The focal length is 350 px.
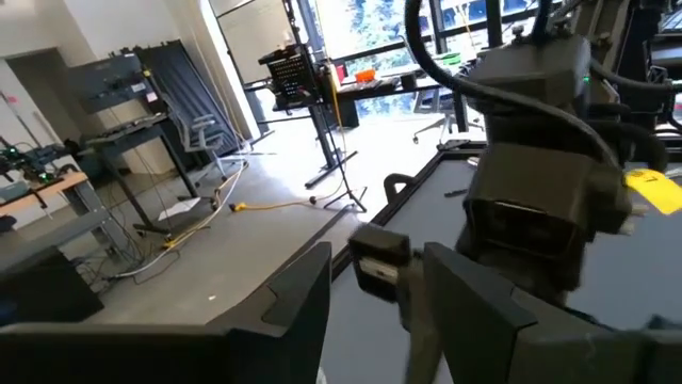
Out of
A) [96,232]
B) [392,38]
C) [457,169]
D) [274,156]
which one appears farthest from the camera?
[274,156]

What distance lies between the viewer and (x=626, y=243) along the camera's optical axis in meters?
0.462

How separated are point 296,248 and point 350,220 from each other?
0.417 meters

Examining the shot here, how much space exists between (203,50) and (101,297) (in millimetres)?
3251

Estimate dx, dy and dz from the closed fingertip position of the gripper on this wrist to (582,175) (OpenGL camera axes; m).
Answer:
(0.088, 0.027, -0.032)

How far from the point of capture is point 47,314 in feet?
7.077

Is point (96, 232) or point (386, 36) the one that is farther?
point (386, 36)

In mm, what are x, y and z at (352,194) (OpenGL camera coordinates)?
(62, 5, -2715)

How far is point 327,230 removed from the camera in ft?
7.865

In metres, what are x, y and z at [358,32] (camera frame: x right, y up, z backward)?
(0.151, 1.716, -3.627)

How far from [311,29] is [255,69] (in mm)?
918

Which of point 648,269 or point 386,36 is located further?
point 386,36

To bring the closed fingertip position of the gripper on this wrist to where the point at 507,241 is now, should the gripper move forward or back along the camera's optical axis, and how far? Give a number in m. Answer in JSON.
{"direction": "forward", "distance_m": 0.058}

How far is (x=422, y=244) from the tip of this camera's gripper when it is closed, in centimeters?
49.7

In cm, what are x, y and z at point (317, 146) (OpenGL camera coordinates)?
(-32.0, 57.1, -406.3)

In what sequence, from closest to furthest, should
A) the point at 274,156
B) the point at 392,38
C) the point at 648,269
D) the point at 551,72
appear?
the point at 551,72, the point at 648,269, the point at 392,38, the point at 274,156

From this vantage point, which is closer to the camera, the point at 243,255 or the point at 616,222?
the point at 616,222

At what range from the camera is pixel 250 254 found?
241.7 cm

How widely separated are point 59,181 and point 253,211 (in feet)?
4.483

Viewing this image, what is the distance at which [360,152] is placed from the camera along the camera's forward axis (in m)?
3.529

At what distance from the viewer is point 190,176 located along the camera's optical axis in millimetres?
4077

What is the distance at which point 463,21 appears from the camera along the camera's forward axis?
304.8cm

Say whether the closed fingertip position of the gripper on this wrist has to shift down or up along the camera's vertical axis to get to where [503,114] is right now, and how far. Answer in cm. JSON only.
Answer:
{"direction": "up", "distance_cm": 6.1}

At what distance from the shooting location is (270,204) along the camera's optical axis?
3.064 m

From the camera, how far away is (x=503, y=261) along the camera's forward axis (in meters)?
0.170

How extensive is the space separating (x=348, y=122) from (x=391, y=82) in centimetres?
205.1

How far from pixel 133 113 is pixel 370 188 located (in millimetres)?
2203
